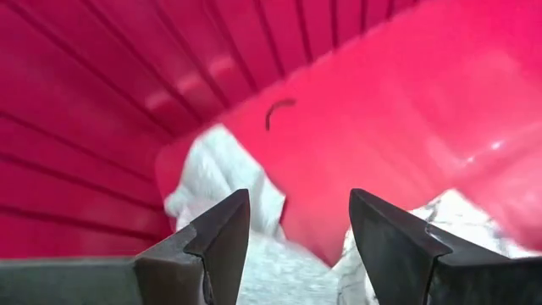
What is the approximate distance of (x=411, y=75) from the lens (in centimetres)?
24.1

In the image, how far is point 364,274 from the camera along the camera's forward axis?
17.1cm

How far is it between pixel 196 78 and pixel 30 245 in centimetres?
15.1

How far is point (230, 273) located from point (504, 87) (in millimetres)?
256

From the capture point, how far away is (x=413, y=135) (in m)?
0.219

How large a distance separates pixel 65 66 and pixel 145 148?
90 millimetres

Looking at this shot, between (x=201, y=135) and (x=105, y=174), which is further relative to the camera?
(x=201, y=135)

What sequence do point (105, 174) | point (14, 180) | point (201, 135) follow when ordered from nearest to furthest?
point (14, 180)
point (105, 174)
point (201, 135)

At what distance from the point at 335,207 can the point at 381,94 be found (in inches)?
4.31

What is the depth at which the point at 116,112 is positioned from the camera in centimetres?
20.5

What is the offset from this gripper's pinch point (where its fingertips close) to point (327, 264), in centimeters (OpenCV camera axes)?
(2.9, 5.9, 8.7)

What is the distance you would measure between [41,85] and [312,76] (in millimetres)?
206

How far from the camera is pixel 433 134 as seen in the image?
21.5 cm

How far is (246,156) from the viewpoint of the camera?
0.778 ft

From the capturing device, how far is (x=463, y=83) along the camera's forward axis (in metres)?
0.226

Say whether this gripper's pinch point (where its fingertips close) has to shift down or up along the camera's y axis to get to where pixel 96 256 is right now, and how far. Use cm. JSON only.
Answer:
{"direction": "down", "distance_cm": 3.8}

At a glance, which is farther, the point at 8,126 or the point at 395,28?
the point at 395,28

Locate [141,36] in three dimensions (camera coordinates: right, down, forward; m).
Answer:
(-0.086, -0.078, 0.178)

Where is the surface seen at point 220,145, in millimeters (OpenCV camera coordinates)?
(-46, -9, 241)

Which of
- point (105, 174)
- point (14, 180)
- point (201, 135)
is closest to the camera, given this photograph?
point (14, 180)

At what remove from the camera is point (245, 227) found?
0.095m

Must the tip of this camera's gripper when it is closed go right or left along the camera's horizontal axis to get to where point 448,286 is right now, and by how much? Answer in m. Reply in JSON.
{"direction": "right", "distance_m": 0.025}

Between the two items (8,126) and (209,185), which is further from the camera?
(209,185)

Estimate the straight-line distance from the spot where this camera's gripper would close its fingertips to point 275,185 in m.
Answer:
0.122

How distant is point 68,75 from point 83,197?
0.077 metres

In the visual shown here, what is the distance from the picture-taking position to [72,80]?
17.3 cm

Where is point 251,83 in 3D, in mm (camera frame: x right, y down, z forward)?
(-20, -67, 253)
